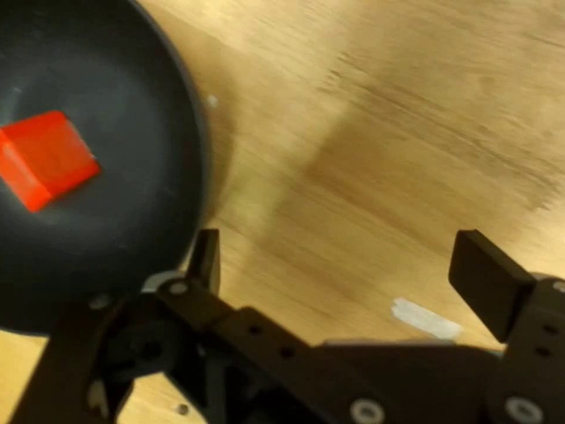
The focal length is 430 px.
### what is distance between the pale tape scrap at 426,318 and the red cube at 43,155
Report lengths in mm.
227mm

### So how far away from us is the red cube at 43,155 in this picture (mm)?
215mm

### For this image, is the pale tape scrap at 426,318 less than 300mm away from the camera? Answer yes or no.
yes

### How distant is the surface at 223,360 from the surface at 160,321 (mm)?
26mm

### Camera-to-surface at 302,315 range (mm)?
262mm

